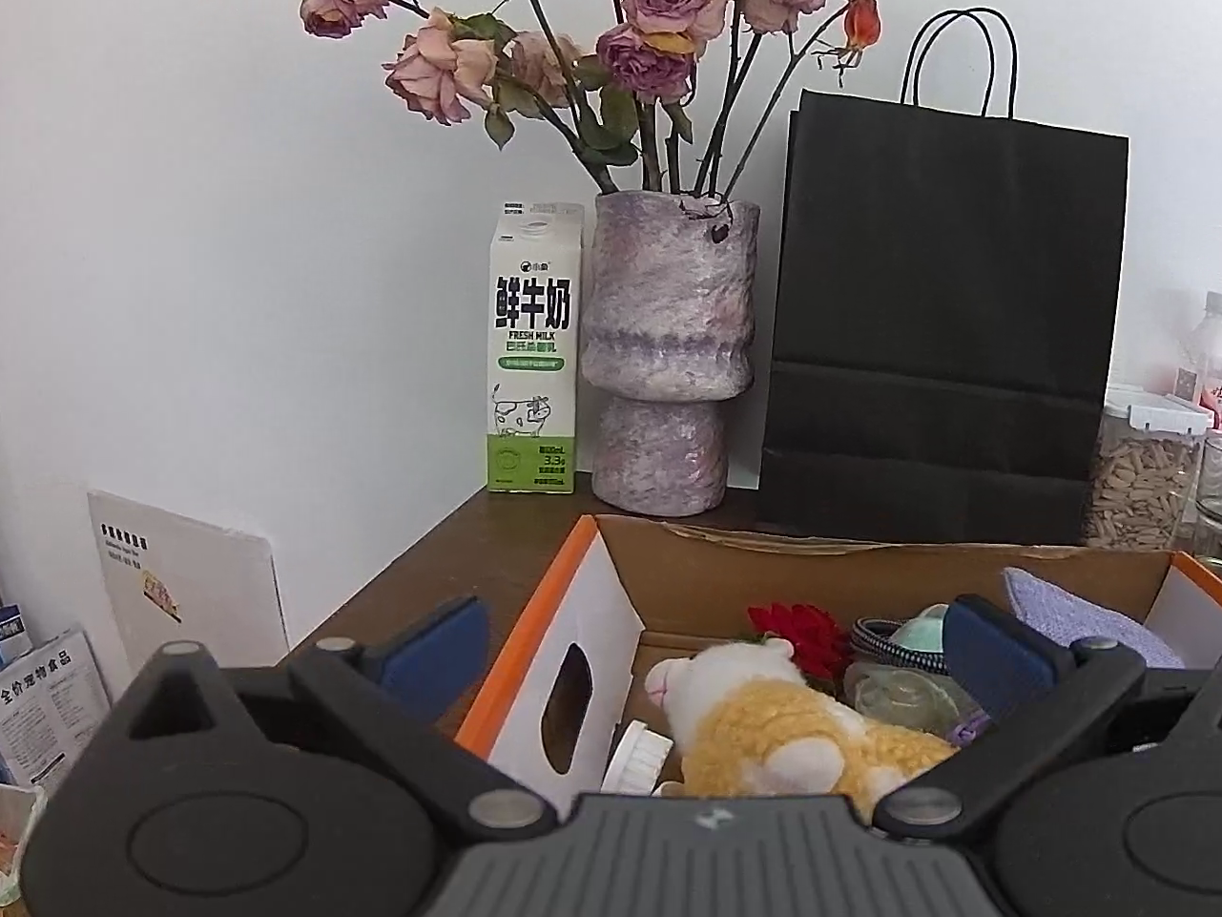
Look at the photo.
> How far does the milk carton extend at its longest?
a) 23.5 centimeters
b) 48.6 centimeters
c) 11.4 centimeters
a) 23.5 centimeters
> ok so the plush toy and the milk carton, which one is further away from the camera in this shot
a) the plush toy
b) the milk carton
b) the milk carton
